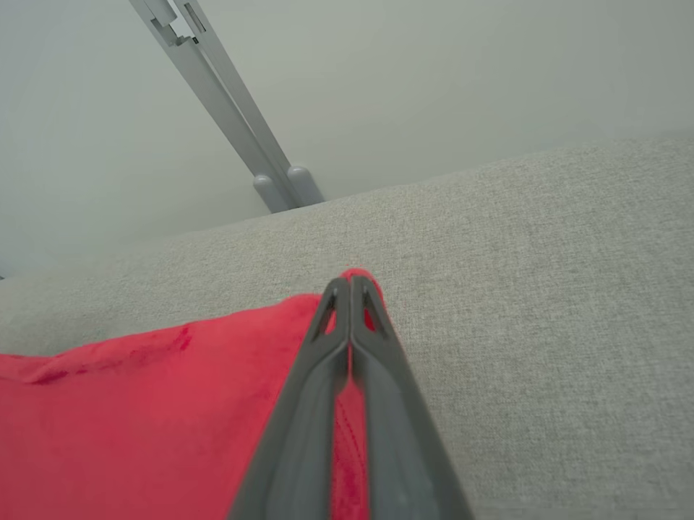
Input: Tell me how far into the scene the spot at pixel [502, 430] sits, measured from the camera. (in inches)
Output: 6.5 inches
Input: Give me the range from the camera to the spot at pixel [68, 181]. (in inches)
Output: 26.9 inches
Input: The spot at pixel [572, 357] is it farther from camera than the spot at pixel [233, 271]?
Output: no
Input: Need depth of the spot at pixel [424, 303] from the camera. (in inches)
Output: 8.6 inches
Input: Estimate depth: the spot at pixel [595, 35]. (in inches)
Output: 16.8 inches
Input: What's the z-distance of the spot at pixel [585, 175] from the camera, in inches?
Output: 9.9 inches
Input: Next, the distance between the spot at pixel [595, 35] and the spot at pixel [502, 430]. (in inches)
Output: 19.5 inches
